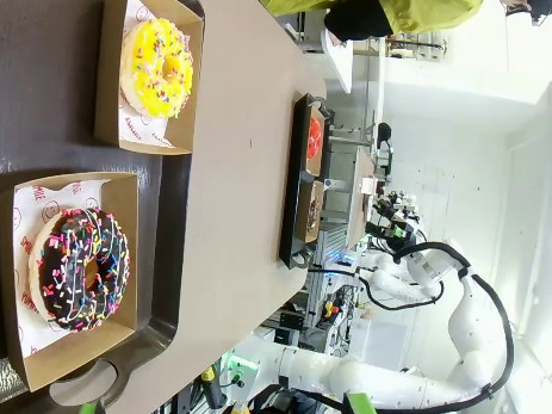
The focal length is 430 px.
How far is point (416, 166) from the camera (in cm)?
455.7
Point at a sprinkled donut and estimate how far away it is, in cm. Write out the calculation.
Position in the image: (74, 297)
Edge pixels: (79, 209), (79, 329)
Apparent size = 329 - 209 = 120 px
Real size ≈ 8.8 cm
Depth = focal length · real size / apparent size = 430 · 8.8 / 120 = 31.5 cm
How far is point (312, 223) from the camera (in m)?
1.022
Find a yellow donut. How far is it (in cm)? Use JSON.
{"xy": [156, 59], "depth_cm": 33.1}
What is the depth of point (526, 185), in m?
3.841
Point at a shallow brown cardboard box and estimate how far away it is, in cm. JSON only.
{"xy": [56, 360], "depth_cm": 31.9}
